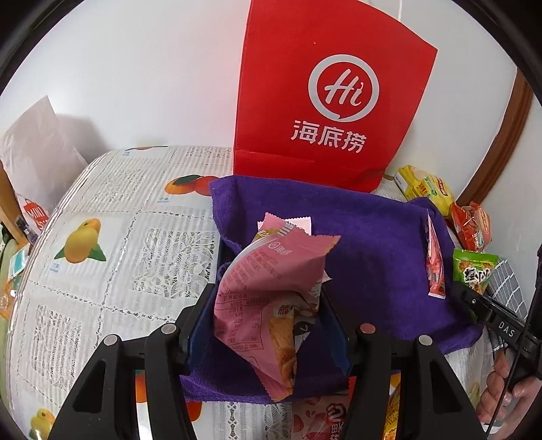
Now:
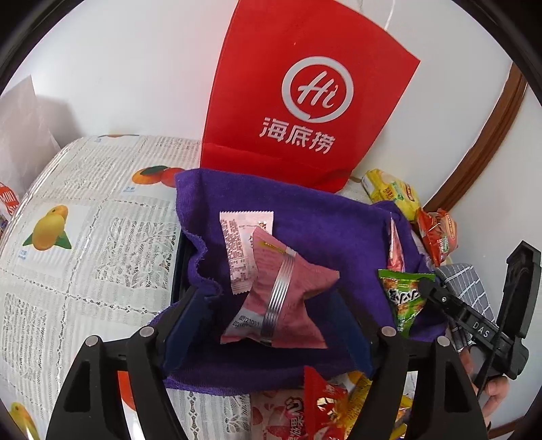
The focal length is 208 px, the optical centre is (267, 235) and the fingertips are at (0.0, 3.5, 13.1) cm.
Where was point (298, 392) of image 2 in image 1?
[340, 398]
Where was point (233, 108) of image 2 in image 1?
[261, 113]
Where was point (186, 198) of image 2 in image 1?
[222, 205]
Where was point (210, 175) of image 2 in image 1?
[245, 181]
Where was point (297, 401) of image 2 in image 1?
[338, 407]
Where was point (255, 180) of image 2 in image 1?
[290, 184]
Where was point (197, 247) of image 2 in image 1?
[236, 254]
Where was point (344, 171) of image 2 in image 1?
[377, 170]
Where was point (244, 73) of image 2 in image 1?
[269, 76]
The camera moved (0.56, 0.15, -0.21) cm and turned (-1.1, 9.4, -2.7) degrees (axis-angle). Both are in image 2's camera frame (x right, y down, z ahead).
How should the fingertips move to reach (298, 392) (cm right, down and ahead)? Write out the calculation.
Same point in image 1: (340, 398)
Lens distortion: too large to triangulate
Estimated depth ≈ 12.8 cm
Right of the camera ≈ 2.5 cm
Down from the camera ≈ 12.4 cm
From the fingertips = (right, down, depth) − fingertips = (2.5, 12.4, 12.8) − (0.0, 3.5, 13.1) = (2.5, 8.9, -0.3) cm
Between the fingers? no
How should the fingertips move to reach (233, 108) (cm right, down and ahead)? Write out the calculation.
Same point in image 1: (261, 113)
Lens distortion: too large to triangulate
Estimated depth ≈ 19.9 cm
Right of the camera ≈ -3.8 cm
Down from the camera ≈ -14.1 cm
From the fingertips = (right, down, depth) − fingertips = (-3.8, -14.1, 19.9) − (0.0, 3.5, 13.1) = (-3.8, -17.6, 6.8) cm
Between the fingers? no
